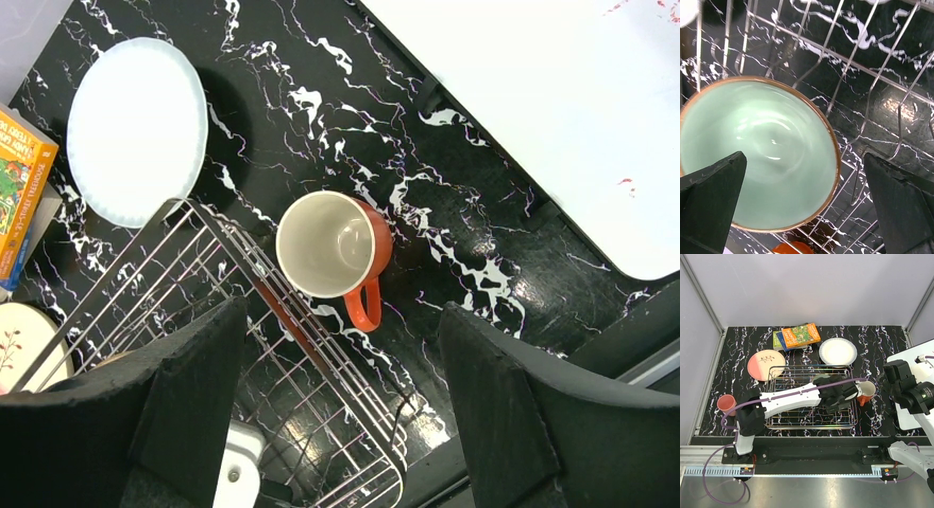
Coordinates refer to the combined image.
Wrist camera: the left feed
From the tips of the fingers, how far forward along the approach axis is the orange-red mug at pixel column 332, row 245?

about 19.3 cm

